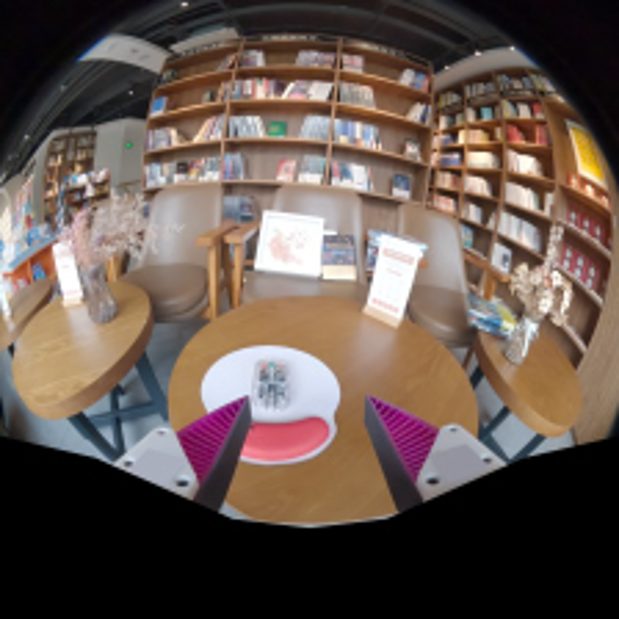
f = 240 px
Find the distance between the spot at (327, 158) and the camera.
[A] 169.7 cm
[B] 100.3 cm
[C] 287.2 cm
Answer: A
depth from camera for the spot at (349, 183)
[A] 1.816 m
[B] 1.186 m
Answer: A
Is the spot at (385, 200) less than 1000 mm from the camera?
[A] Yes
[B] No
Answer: B
